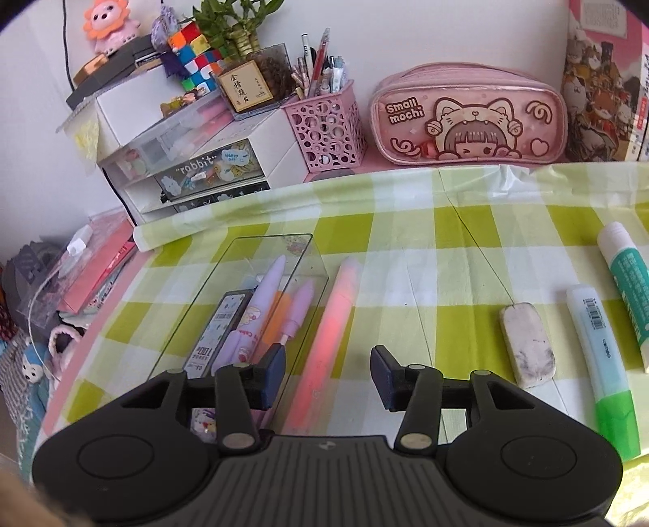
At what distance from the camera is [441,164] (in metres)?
0.299

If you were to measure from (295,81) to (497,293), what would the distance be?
337 mm

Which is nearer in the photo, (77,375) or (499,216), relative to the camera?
(499,216)

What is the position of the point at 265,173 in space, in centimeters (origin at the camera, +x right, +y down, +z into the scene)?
(-6.0, -10.7, 28.3)

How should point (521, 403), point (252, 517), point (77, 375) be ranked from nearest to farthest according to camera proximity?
point (252, 517)
point (521, 403)
point (77, 375)

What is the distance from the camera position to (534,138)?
0.779 ft

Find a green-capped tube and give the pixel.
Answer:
(600, 357)

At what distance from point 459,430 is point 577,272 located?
0.145m

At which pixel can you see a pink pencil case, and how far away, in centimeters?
[466,118], 24.7 centimeters

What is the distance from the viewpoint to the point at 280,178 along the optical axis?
0.313 meters

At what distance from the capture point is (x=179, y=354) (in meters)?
0.226

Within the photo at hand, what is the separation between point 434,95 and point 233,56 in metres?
0.237

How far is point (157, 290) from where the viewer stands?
0.993ft

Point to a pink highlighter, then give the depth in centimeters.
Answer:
(336, 320), 19.1 centimeters

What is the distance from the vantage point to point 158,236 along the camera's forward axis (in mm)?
323

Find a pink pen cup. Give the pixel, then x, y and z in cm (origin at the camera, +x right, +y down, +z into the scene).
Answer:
(328, 125), at (0.3, -18.0, 31.7)

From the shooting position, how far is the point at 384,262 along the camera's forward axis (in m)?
0.229

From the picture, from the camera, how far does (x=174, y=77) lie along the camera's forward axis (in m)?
0.292

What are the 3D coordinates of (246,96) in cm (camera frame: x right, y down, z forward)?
(-9.4, -21.9, 30.0)

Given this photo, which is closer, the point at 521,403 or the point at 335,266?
the point at 521,403

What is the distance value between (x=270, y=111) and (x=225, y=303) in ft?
0.770

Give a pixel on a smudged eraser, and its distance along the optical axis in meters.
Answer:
[527,345], 0.138 meters

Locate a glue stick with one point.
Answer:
[628,279]
